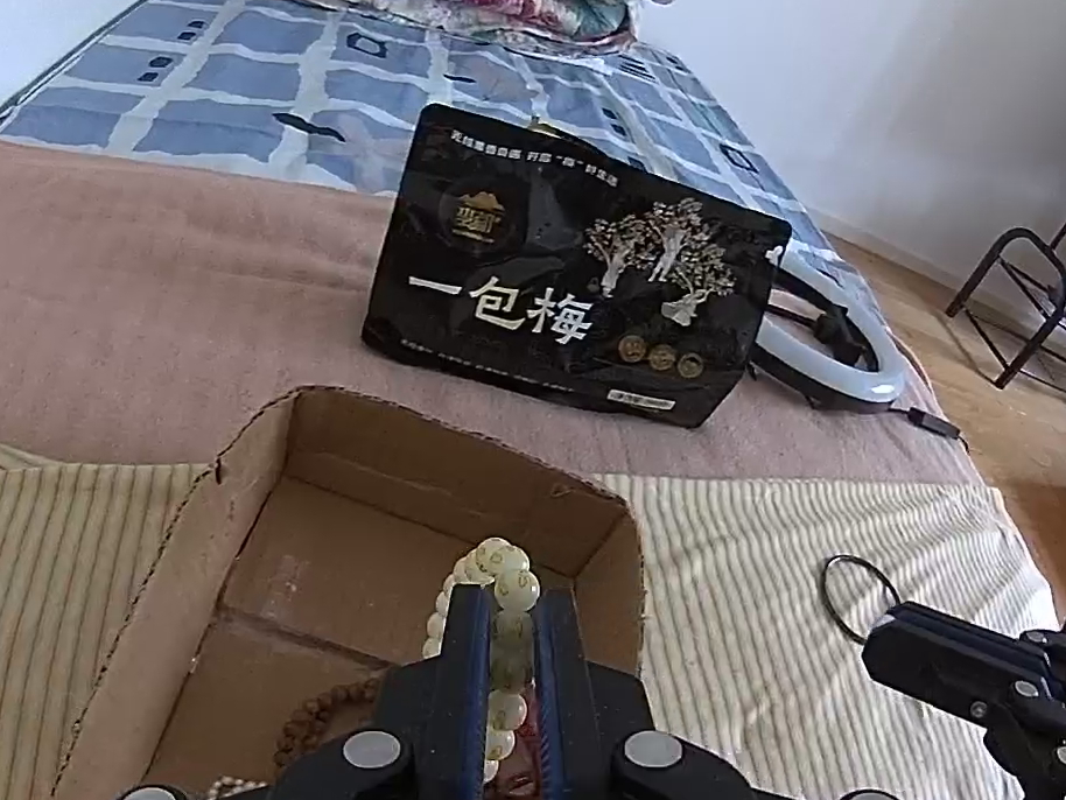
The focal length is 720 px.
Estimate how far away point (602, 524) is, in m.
0.323
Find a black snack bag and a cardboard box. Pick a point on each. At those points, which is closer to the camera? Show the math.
Black snack bag: at (546, 267), depth ≈ 40.8 cm
Cardboard box: at (306, 562), depth ≈ 30.5 cm
Depths: 30.5 < 40.8
Closer: cardboard box
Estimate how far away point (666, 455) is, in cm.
45.4
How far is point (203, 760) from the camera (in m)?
0.233
